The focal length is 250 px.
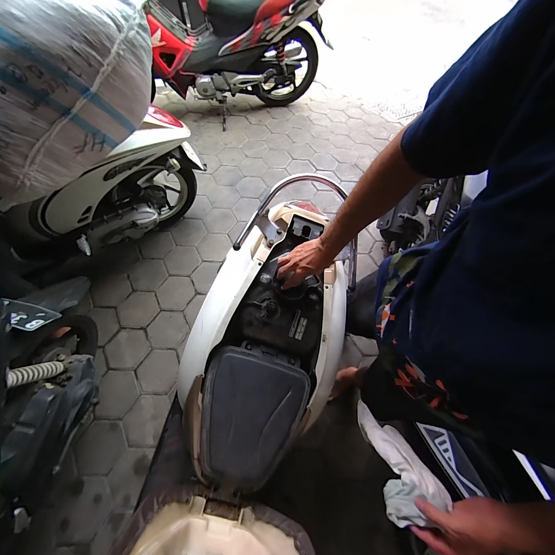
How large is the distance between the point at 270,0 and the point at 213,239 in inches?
57.42

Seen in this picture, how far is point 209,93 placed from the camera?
6.190ft

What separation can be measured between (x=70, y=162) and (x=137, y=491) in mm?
1198

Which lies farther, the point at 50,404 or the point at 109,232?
the point at 109,232

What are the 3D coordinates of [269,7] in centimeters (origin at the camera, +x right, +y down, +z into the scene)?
(-4.9, -162.3, 151.7)

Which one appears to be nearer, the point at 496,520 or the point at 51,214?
the point at 496,520

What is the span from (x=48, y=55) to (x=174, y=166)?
55.9cm

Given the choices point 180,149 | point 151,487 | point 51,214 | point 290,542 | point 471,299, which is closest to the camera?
point 471,299

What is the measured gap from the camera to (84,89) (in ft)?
1.978

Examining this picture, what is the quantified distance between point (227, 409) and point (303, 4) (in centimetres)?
223.8

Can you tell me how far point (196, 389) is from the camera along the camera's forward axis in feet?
1.961

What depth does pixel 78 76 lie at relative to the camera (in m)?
0.589

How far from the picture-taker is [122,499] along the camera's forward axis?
0.973 meters

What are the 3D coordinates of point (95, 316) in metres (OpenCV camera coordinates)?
(-0.928, 0.201, 1.284)

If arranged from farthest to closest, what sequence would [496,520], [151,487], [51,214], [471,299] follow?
[51,214], [151,487], [496,520], [471,299]

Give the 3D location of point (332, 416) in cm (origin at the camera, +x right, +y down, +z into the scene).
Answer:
(24.9, 62.8, 113.8)

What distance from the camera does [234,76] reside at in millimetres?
1849

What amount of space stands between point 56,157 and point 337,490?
1.494 metres

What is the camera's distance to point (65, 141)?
2.163 ft

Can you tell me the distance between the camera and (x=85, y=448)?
1.073 m

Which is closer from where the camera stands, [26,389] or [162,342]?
[26,389]

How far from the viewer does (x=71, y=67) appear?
1.882 feet

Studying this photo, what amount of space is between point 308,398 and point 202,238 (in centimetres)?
119.4
